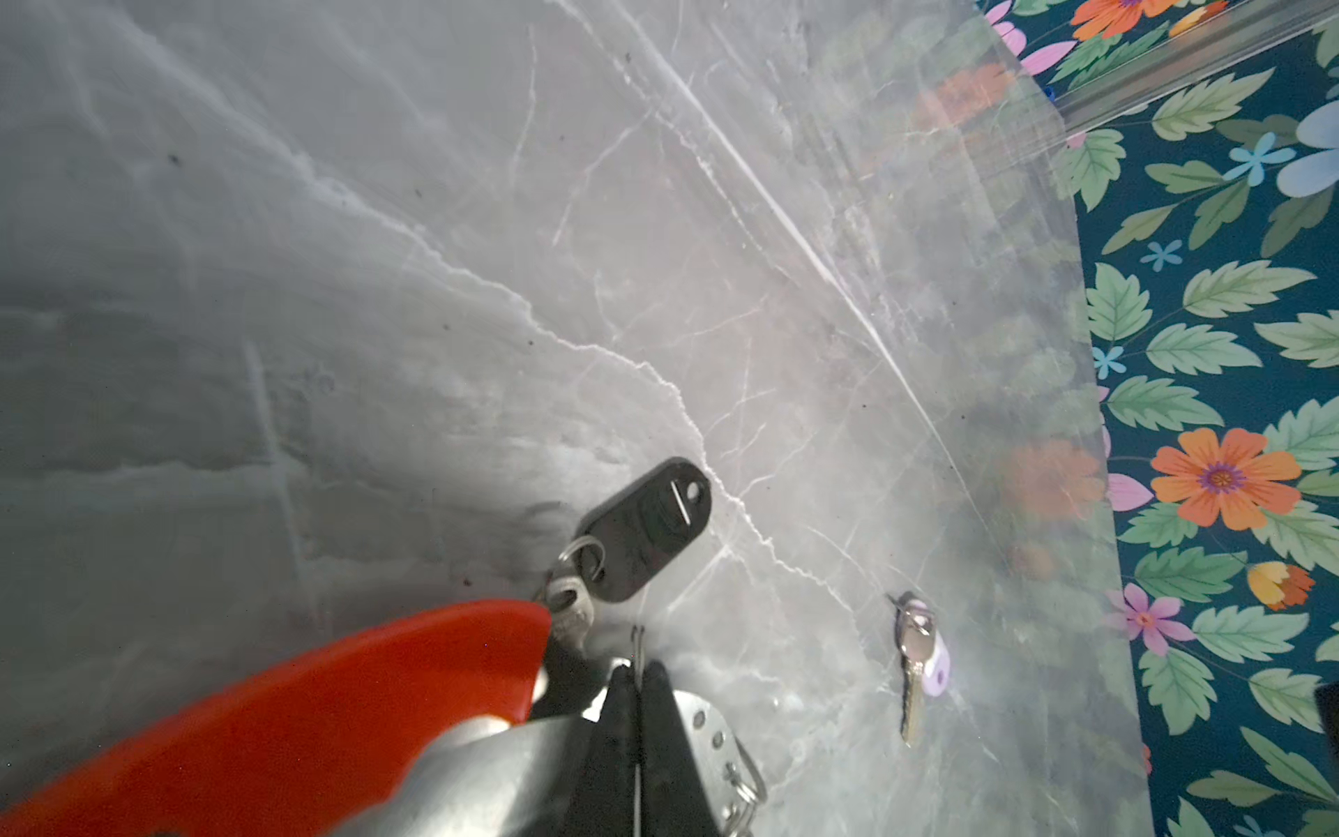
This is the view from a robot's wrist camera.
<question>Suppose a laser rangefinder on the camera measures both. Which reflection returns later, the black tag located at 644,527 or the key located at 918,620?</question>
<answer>the key</answer>
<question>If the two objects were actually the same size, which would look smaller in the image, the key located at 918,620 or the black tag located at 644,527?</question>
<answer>the key</answer>
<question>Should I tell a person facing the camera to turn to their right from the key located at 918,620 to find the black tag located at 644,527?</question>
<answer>yes</answer>
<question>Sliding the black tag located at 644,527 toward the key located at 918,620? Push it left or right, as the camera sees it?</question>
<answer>right</answer>
